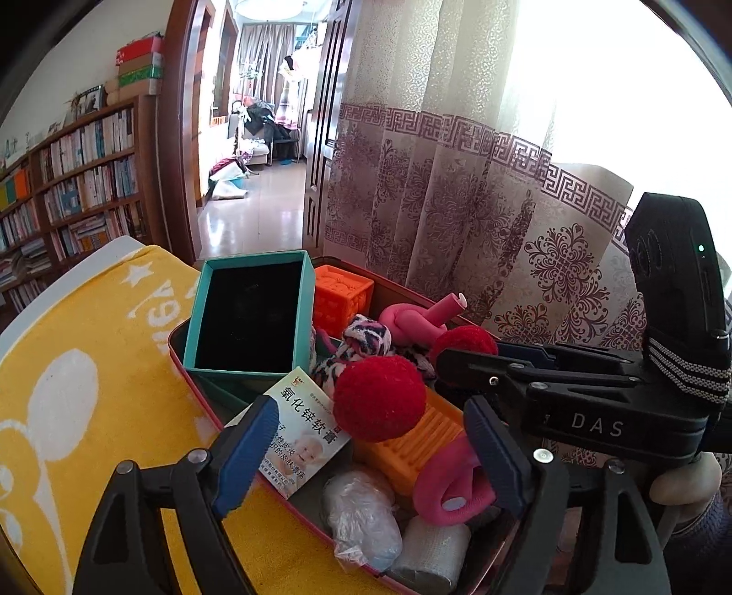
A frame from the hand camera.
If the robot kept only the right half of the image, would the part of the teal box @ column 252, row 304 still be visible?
no
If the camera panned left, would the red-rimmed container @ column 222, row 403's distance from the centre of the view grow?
no
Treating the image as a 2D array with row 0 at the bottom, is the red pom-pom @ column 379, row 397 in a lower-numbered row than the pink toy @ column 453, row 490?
no
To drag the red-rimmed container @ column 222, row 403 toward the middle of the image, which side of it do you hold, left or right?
right
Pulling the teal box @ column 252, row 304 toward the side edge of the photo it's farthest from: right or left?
right
